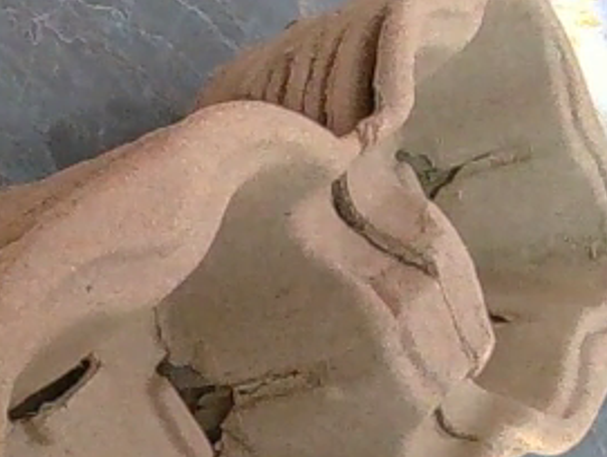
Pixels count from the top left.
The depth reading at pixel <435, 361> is 16.4cm.
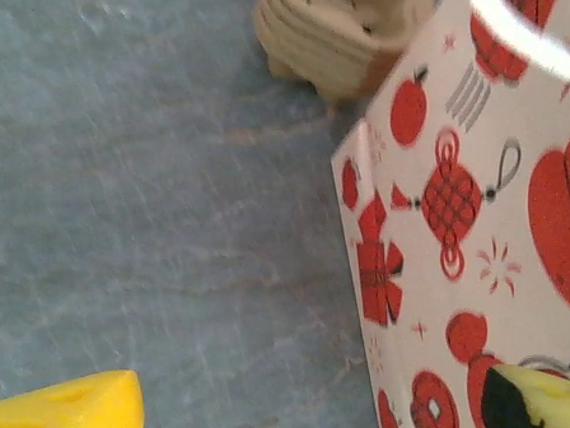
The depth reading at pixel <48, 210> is 28.9cm.
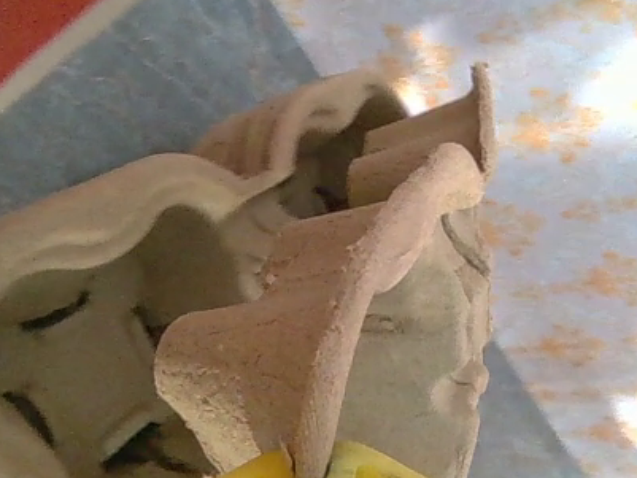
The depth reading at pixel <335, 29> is 37.8cm.
